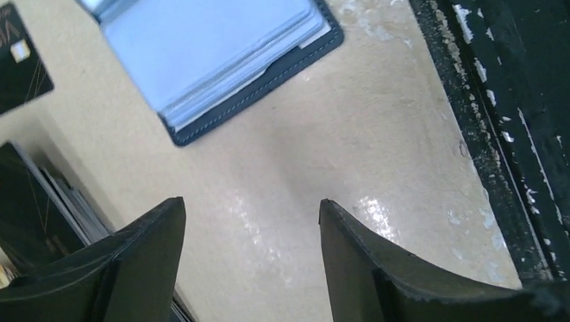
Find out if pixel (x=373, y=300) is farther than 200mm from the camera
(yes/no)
no

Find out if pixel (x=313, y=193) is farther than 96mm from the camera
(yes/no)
yes

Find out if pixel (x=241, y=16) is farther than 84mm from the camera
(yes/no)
yes

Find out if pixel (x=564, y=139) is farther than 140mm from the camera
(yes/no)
yes

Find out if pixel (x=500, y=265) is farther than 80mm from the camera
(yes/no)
yes

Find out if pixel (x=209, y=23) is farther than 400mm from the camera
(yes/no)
no

